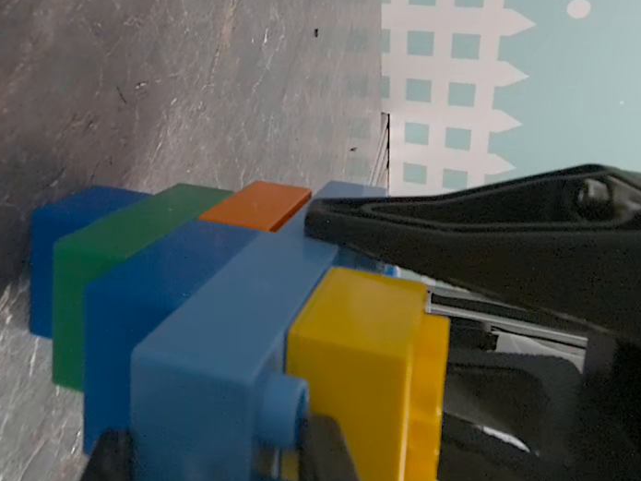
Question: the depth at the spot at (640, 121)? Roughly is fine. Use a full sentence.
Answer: The estimated depth of the spot at (640, 121) from the camera is 739mm.

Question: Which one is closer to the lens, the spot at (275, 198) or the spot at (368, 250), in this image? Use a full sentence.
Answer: In the depth comparison of the spot at (275, 198) and the spot at (368, 250), the closer one is the spot at (368, 250).

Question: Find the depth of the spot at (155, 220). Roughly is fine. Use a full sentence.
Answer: The estimated depth of the spot at (155, 220) from the camera is 149mm.

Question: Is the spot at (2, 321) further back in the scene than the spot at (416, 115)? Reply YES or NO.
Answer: NO

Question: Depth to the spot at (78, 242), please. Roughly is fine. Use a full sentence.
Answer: The distance from the camera to the spot at (78, 242) is 133mm.

